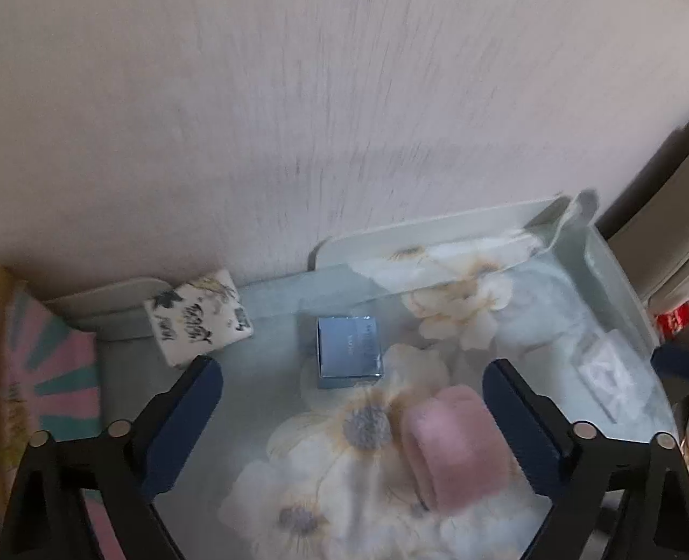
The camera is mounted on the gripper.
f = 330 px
Prompt: What depth would a depth sensor at the camera report for the small blue box at (349, 351)? I need it in inches.
Response: About 7.6in

Prompt: camera to the flower-print cloth at (332, 505) distance pls
I need it in inches.
Response: About 6.7in

Prompt: The pink fuzzy roll at (453, 456) closer than the surface at (161, 193)? Answer yes or no.
Response: No

Prompt: please estimate depth for the surface at (337, 179)
I need it in inches.
Response: About 6.6in

Prompt: Determine whether the surface at (342, 400) is located at a distance greater than 6in from the camera. Answer yes or no.
Response: Yes

Prompt: Which has the lower depth value, the surface at (225, 488) or the surface at (388, 5)?
Response: The surface at (388, 5)

Prompt: What distance separates the surface at (310, 554) from the camera? I need it in inches.
Response: About 5.9in

Prompt: In this picture, how far from the camera is the surface at (529, 218)? I need it in inches.
Response: About 10.8in

